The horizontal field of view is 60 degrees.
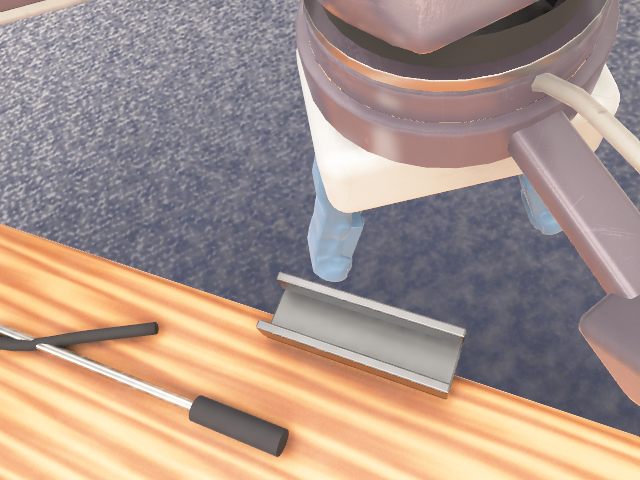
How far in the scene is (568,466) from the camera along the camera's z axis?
1.335 ft

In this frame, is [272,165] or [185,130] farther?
[185,130]

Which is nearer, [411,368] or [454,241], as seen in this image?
[411,368]

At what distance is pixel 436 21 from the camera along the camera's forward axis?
0.293 ft

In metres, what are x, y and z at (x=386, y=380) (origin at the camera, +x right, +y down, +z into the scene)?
(0.055, 0.115, 0.454)

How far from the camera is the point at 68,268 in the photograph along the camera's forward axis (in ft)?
1.806

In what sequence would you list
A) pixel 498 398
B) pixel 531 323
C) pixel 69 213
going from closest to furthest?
pixel 498 398 < pixel 531 323 < pixel 69 213

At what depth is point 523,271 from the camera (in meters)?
1.229

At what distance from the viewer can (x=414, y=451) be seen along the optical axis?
1.405 ft

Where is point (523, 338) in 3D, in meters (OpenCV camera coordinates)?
(0.430, 0.208, 1.169)

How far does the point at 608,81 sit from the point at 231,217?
4.324 feet

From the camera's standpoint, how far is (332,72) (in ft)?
0.378

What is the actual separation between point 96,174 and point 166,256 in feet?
1.173

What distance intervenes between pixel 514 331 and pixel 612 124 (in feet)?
3.839

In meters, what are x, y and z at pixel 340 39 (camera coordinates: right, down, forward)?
(0.004, -0.041, 0.113)

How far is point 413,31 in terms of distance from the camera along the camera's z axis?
0.090 m

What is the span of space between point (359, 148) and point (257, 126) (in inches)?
56.35

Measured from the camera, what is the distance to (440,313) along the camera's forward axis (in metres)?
1.221

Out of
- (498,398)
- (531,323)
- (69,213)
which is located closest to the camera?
(498,398)

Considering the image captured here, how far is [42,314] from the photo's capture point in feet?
1.750

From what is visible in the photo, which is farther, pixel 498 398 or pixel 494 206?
pixel 494 206

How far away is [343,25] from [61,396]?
0.489 metres

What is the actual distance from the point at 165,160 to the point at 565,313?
1077 mm
